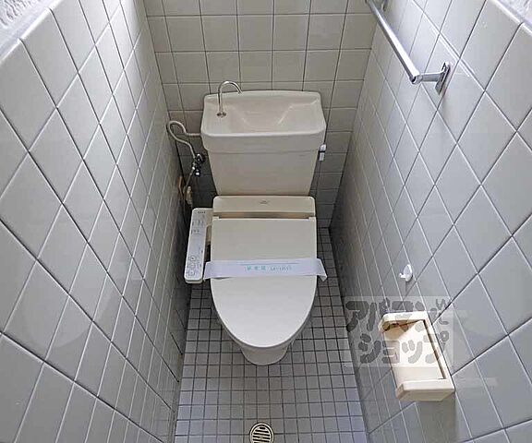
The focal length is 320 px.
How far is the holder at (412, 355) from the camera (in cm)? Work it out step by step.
Opposite edges: (405, 312), (428, 401)
Real size ~ 20.2 cm
Size in pixels = sqrt((428 - 405)**2 + (401 - 312)**2) = 92 px
Distance from the camera = focal length * real size / size in pixels = 320 * 20.2 / 92 = 70.3 cm
